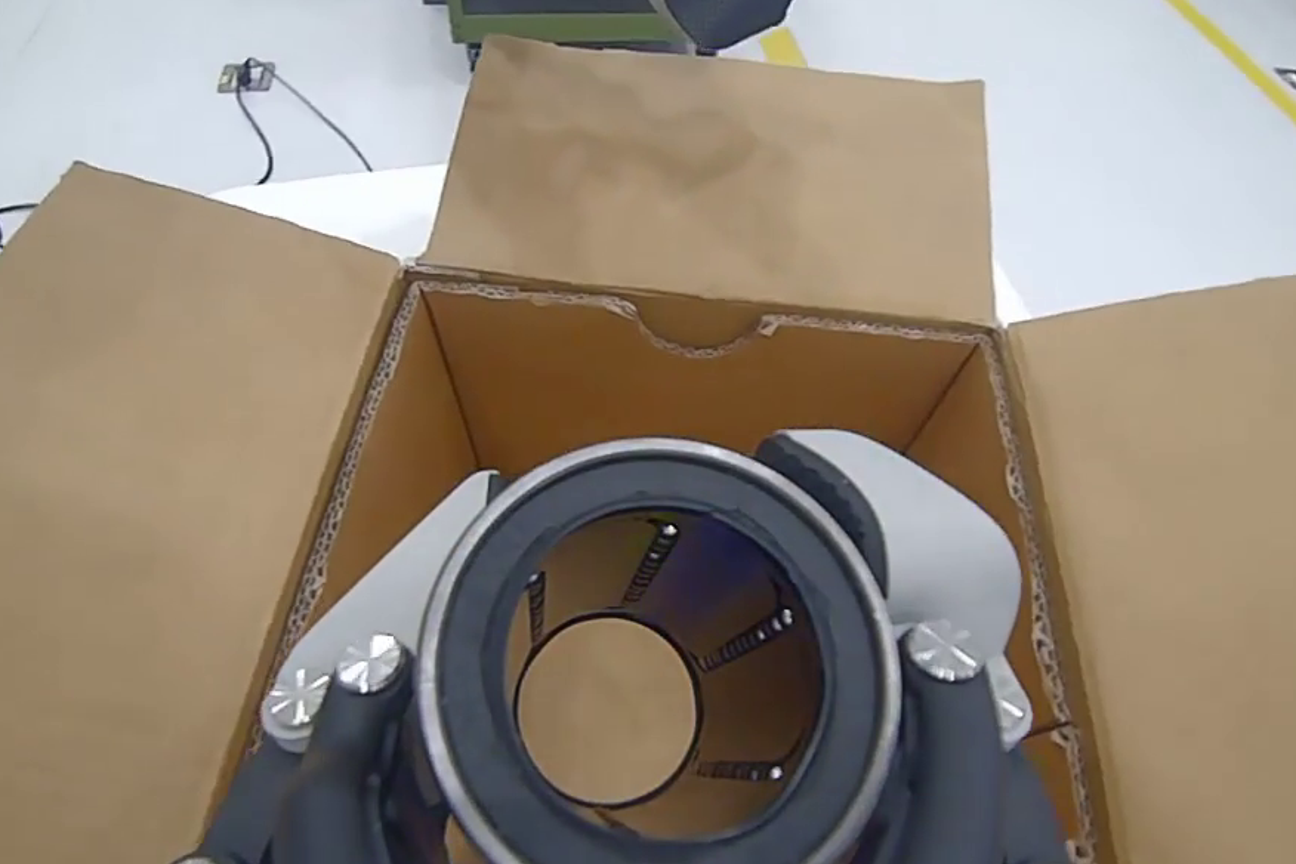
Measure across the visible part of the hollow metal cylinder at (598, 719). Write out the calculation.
Actual size ≈ 5.2 cm
Edges: (449, 803), (868, 568)
Size in pixels = √((868 - 449)² + (803 - 568)²) = 480 px
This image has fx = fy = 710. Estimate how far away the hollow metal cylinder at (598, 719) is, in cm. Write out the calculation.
Depth = focal length × actual size / size in pixels = 710 × 5.2 / 480 = 7.7 cm
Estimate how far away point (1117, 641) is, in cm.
20.1
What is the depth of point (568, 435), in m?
0.36
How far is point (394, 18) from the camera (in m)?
1.76
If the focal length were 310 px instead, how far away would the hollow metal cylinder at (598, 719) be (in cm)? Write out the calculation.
Depth = focal length × actual size / size in pixels = 310 × 5.2 / 480 = 3.4 cm
